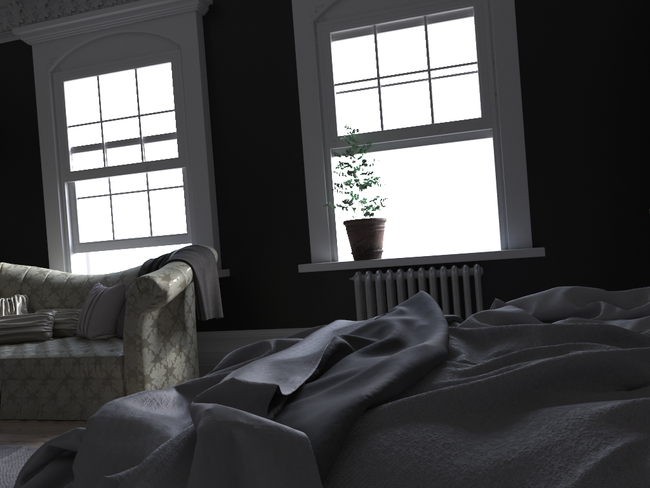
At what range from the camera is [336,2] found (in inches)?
193

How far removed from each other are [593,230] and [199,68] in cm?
371

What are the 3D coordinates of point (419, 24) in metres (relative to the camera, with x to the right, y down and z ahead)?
(0.79, -1.93, 4.72)

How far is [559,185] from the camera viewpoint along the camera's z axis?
454cm

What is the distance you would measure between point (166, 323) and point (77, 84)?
3.07m

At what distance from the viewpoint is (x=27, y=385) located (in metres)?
3.96

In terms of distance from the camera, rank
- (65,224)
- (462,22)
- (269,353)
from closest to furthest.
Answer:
(269,353), (462,22), (65,224)

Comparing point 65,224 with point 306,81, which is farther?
point 65,224

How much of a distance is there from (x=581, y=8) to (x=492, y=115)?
107 centimetres

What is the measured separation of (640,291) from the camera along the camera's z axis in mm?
1973

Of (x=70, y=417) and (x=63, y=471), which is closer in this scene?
(x=63, y=471)

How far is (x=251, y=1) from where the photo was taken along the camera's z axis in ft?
17.1

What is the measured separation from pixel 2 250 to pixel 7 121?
137 centimetres

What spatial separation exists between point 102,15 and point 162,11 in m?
0.62

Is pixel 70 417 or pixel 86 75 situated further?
pixel 86 75

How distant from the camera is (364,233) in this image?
4649mm

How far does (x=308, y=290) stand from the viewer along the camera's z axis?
5.13m

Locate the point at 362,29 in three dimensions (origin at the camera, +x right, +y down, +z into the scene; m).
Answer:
(0.32, -1.94, 4.85)

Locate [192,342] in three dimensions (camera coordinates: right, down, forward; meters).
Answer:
(-1.02, 0.67, 4.33)

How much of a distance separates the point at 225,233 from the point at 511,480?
15.3 ft

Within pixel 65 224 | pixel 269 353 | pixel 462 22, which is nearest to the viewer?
pixel 269 353

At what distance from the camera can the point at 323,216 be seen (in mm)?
4926

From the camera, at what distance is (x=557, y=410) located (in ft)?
3.42
